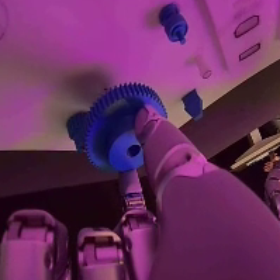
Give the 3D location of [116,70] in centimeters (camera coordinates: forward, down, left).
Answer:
(14.8, -4.3, 1.9)

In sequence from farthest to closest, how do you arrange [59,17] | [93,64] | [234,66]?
1. [234,66]
2. [93,64]
3. [59,17]

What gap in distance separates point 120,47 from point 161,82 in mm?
62

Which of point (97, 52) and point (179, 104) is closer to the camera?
point (97, 52)

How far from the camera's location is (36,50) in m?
0.10

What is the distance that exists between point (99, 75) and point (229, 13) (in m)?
0.10

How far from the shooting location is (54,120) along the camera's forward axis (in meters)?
0.16

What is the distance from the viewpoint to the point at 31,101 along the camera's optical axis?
0.427 feet

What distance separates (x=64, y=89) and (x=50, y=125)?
37mm

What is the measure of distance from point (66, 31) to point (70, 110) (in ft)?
0.22

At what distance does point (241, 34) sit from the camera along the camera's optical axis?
5.78 inches

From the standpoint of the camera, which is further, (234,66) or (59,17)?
(234,66)

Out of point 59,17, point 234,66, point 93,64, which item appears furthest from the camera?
point 234,66

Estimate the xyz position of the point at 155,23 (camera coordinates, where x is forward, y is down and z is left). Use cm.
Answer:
(12.5, -6.4, -0.8)

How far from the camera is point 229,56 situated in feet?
0.56

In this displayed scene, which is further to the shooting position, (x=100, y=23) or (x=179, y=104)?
(x=179, y=104)

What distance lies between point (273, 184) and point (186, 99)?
0.404ft

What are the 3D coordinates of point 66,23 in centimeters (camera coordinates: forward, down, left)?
(10.0, -5.3, 4.1)

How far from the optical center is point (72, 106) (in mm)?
157

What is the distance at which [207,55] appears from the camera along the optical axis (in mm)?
171

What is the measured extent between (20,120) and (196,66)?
0.515ft

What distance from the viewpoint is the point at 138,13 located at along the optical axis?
11.4 centimetres

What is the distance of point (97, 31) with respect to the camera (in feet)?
0.37
